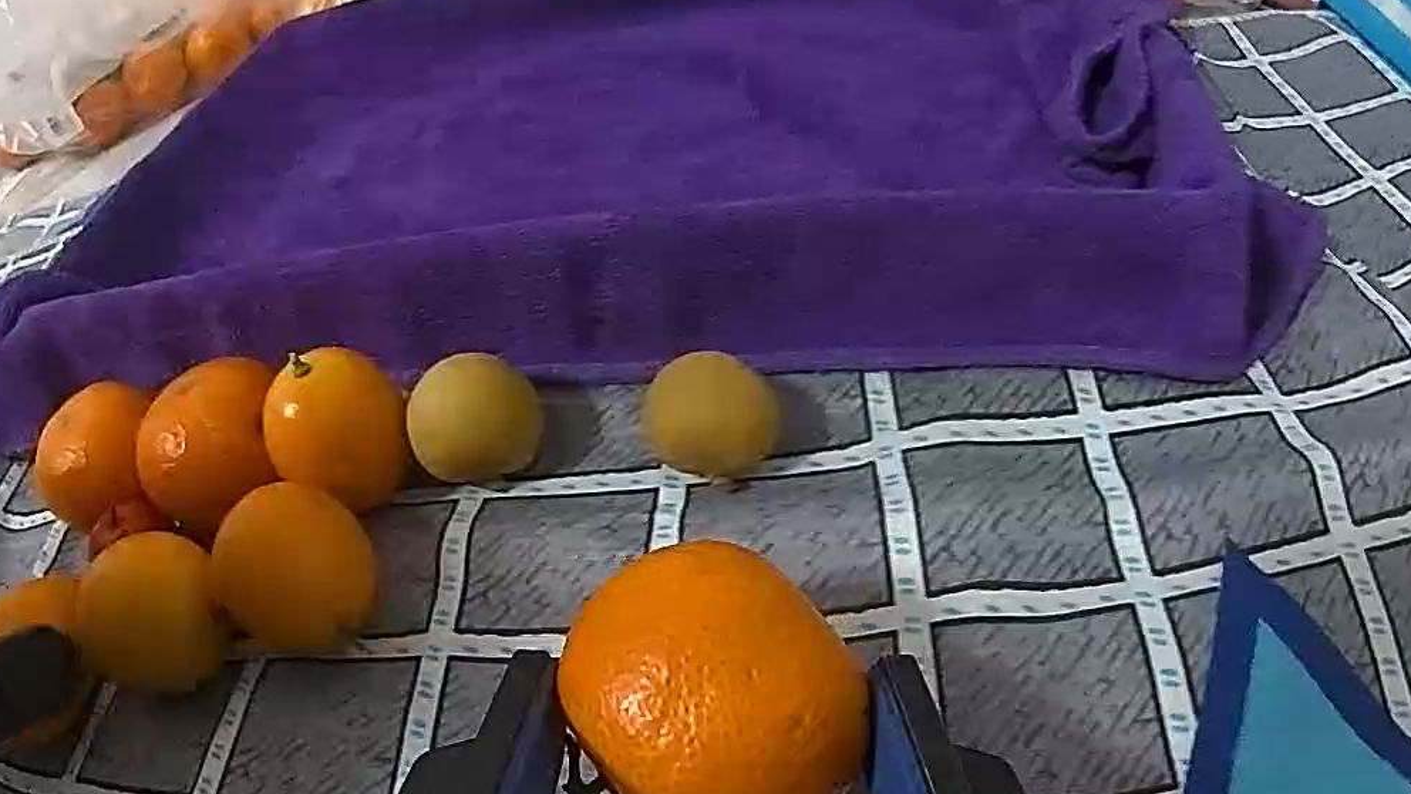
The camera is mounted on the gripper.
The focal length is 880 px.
(1) Dragging both straight at the camera, does the small yellow fruit at (471, 413) reach it before the large bumpy orange at (709, 689)?
Solution: no
(2) If the camera turned toward the small yellow fruit at (471, 413) and badly overshot, from which edge of the view would the small yellow fruit at (471, 413) leave, right or left?
Solution: right
(3) If a depth image from this camera shows near things brighter, would the small yellow fruit at (471, 413) appear brighter than the large bumpy orange at (709, 689)?
Solution: no
(4) Suppose a detector swapped the horizontal pixel positions of the large bumpy orange at (709, 689) and the small yellow fruit at (471, 413), with x growing rightward. Would the x-value it gives the small yellow fruit at (471, 413) be too large or too small?
Solution: too large
(5) Measuring distance in pixels from the image's bottom edge, which of the large bumpy orange at (709, 689) or the small yellow fruit at (471, 413) is closer?
Solution: the large bumpy orange
